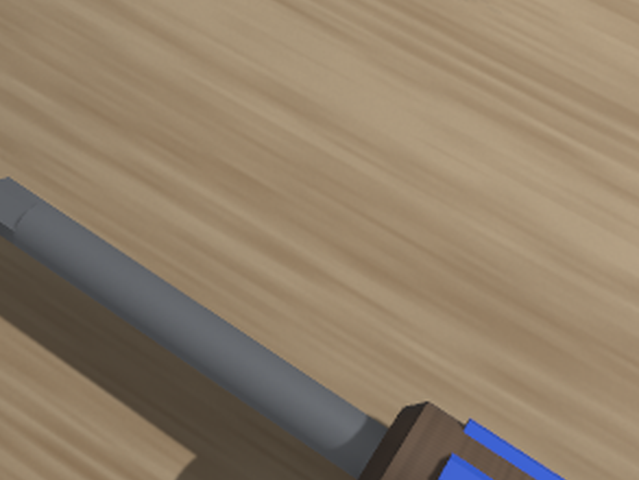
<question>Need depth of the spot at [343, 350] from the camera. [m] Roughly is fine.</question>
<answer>about 0.16 m</answer>
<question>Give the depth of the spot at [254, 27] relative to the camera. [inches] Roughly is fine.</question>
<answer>about 7 in</answer>
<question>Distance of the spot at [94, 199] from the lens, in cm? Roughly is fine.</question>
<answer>about 17 cm</answer>
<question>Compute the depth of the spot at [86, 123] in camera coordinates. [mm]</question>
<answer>about 174 mm</answer>
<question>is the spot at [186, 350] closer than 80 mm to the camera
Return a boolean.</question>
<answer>false</answer>
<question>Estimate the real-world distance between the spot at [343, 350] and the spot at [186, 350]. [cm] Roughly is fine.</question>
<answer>about 3 cm</answer>
